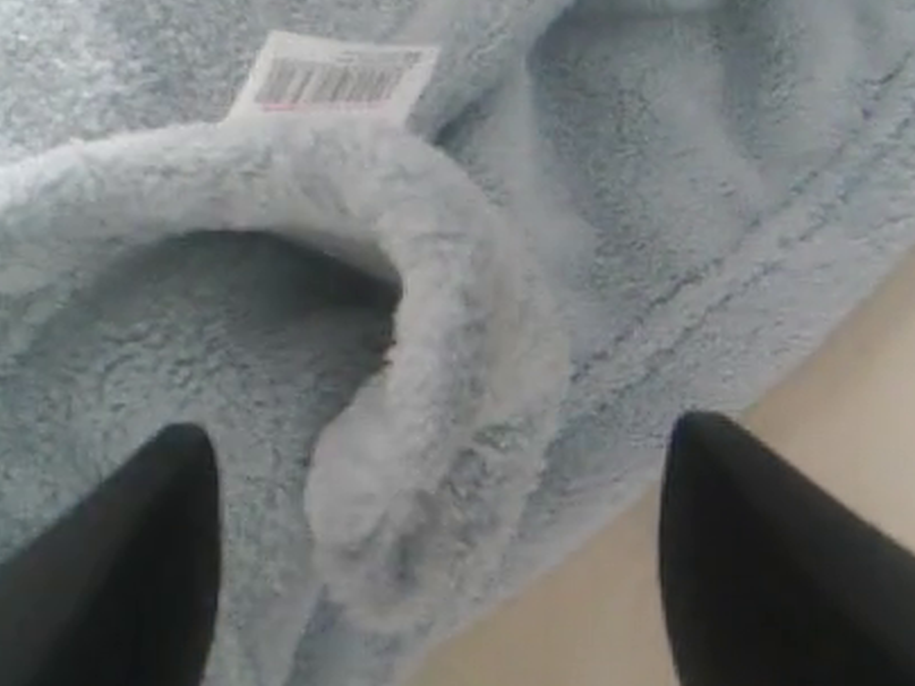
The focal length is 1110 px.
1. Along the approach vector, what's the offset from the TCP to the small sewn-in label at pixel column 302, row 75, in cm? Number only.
9.0
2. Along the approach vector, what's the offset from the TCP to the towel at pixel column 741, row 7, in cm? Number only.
12.0
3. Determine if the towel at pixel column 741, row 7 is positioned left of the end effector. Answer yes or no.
no
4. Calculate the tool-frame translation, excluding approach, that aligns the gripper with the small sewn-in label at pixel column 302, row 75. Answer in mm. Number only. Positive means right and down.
(-26, -33)
